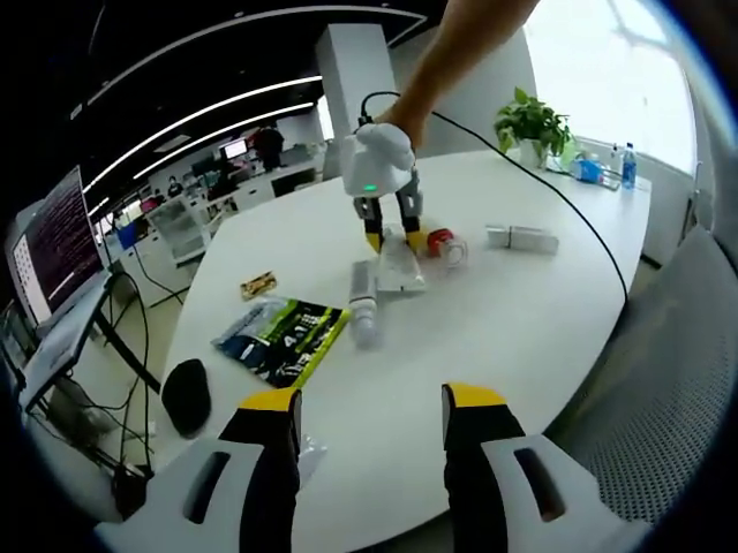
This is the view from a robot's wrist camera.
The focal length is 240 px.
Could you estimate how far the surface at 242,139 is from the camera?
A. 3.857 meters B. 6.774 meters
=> A. 3.857 meters
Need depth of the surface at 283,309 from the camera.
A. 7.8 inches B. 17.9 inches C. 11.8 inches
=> C. 11.8 inches
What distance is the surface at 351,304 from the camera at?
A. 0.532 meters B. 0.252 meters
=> B. 0.252 meters
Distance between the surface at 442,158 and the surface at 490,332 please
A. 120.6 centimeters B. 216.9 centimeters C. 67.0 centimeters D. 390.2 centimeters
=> A. 120.6 centimeters
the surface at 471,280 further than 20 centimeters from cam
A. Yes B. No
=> A. Yes
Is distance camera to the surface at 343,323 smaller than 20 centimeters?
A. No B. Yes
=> A. No
